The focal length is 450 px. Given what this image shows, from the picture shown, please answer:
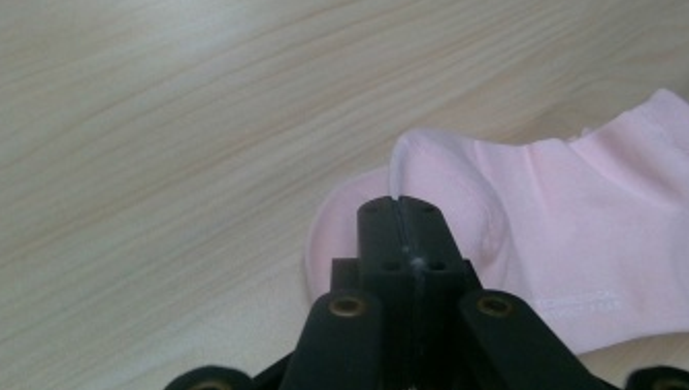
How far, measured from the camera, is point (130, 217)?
0.563 ft

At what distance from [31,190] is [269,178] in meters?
0.09

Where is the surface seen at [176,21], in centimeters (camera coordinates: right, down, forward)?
(-8.1, -8.3, 21.7)

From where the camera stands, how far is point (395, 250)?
8.7 centimetres

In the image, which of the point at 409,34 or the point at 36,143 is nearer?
the point at 36,143

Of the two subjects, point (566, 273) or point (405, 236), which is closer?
point (405, 236)

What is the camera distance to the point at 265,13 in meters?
0.23

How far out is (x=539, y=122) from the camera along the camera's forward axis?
0.22 meters

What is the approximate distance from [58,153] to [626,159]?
8.82 inches

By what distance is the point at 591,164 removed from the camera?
175 millimetres

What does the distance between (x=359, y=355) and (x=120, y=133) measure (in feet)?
0.54

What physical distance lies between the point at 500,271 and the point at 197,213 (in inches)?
4.59

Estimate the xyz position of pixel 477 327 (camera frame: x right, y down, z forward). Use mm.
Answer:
(20, 20, 66)

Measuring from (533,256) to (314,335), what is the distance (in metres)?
0.12

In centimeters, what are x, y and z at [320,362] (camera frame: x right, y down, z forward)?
(-0.3, 2.3, 6.0)

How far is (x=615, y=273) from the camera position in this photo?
16.3 centimetres

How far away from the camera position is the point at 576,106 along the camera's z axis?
22.7 cm

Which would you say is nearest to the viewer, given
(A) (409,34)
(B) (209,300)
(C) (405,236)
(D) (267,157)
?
(C) (405,236)

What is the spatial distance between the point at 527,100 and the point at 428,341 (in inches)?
7.11

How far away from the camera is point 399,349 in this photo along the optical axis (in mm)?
79

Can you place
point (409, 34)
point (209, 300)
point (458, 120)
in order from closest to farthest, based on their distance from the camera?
point (209, 300), point (458, 120), point (409, 34)

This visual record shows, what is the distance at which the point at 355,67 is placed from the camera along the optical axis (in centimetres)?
21.9
